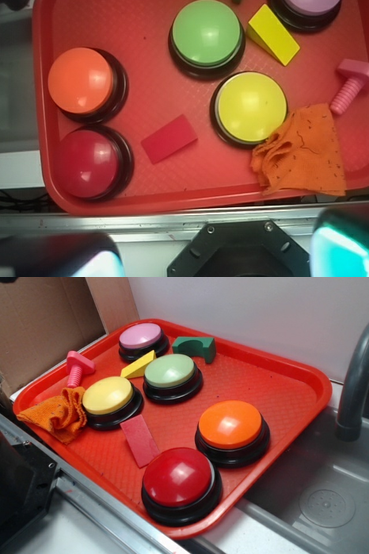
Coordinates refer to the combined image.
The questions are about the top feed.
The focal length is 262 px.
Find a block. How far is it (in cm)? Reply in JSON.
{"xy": [170, 138], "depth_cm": 29.4}
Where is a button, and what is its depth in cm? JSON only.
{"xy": [89, 163], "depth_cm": 26.3}
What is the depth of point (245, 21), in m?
0.31
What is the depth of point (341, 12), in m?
0.31
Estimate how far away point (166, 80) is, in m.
0.30
